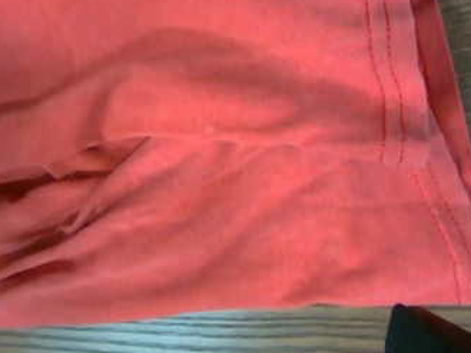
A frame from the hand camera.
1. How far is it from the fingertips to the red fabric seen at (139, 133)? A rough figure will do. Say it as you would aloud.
one hundred thirty-eight millimetres
